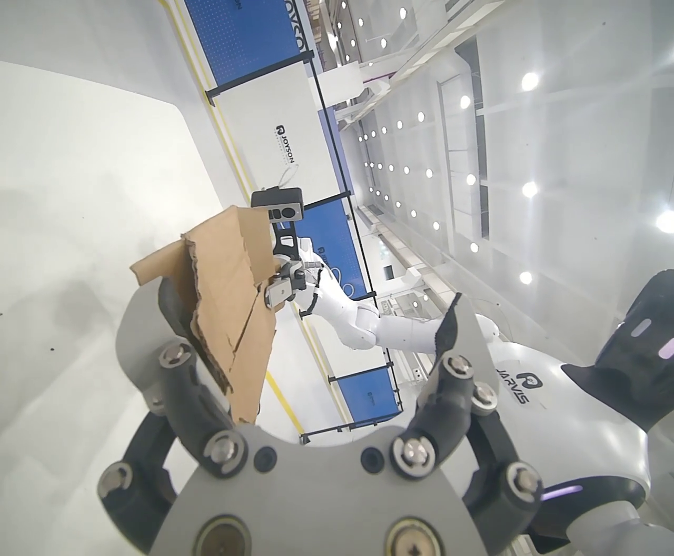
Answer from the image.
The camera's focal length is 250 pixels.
Operator: how far apart pixel (176,115) and pixel (423,85)
Report lengths in meters. Leave out the unit.
Robot: 6.75
Operator: Could you estimate how far pixel (279,384) is from the camera in meters? Leave out the unit.
Robot: 2.25
Operator: Along the viewing direction, how far away is pixel (524,172) in meters? Leave out the unit.
Robot: 3.94
Operator: Estimate how far from the lens pixel (176,115) is. Report lengths in meters. Leave out the unit.
Robot: 0.56
